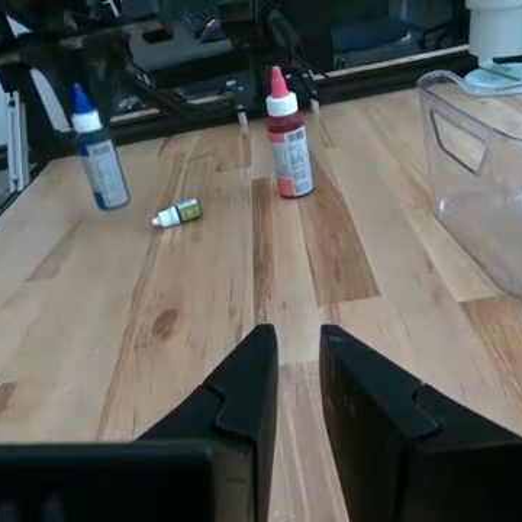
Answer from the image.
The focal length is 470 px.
1. Ignoring left-right and up-down, how far ahead of the fingers along the gripper's pointing direction is the pink-red bottle @ (287, 134) in millimetres? A rough figure will do. Tell me briefly.
350 millimetres along the approach axis.
2. Please tell me if, in the camera image, the end effector must shift up or down to be aimed at the pink-red bottle @ (287, 134). Tell me briefly.
Up from the camera's view.
